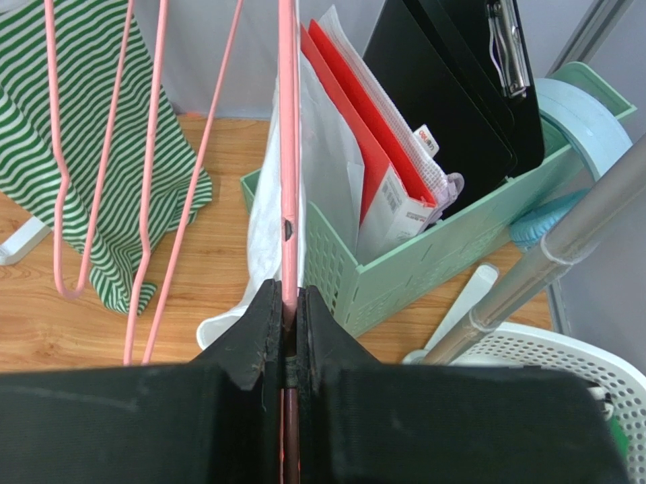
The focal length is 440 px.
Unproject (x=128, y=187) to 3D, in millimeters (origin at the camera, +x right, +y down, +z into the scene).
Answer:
(-261, -73, 566)

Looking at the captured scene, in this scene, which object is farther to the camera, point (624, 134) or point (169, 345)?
point (169, 345)

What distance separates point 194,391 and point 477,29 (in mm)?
446

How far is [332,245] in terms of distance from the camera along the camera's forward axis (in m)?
0.374

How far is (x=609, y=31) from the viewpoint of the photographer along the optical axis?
606 mm

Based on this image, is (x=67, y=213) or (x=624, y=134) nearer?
(x=624, y=134)

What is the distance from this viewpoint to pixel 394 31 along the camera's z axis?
0.451m

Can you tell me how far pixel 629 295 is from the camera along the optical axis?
546 mm

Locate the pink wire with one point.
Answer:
[286, 191]

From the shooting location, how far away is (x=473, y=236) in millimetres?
478

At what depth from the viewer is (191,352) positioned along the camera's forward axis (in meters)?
0.577

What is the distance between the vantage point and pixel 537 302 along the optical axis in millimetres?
634

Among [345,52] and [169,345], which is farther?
[169,345]

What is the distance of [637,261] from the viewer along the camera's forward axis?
1.758 feet

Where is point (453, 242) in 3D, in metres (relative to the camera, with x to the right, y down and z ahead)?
(0.132, 0.000, 0.448)

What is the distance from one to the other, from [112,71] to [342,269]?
1.217 feet

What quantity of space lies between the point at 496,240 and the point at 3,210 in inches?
29.61

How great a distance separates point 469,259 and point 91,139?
500 millimetres
